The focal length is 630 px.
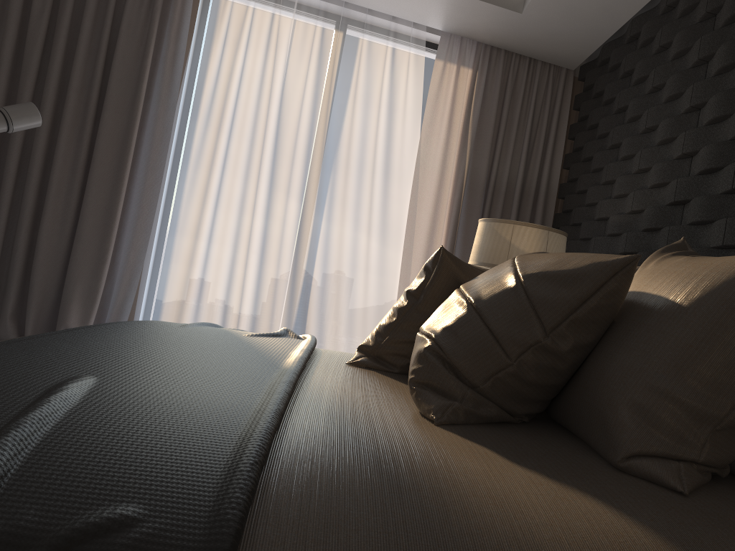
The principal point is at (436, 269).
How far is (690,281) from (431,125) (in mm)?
3032

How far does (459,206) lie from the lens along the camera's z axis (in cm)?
402

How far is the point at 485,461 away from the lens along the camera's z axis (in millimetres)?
1007

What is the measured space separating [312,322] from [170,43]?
1799 mm

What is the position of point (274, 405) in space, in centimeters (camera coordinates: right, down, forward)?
(-26, 22, 101)

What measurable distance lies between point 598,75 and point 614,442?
127 inches

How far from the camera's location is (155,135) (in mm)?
3532

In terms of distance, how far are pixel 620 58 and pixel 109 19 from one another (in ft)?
9.25

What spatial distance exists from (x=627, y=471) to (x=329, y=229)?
304 cm

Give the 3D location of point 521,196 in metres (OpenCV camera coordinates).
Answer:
(0.56, -0.48, 4.19)

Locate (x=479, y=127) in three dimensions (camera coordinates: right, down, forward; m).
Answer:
(0.28, -0.93, 4.15)

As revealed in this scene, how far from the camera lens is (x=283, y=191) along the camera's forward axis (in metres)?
3.77

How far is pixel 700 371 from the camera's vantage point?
43.5 inches

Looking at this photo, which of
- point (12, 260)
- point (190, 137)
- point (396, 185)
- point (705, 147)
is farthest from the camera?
point (396, 185)

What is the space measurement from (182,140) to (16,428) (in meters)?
3.20

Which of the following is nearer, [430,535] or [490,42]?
[430,535]

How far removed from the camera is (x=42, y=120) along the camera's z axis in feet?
11.0

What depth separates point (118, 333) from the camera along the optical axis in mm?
1591

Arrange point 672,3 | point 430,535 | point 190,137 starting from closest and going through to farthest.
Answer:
point 430,535, point 672,3, point 190,137

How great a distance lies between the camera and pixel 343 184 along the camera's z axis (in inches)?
154

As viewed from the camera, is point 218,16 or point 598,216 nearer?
point 598,216

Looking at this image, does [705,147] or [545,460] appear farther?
[705,147]

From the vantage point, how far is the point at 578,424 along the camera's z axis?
1.28m
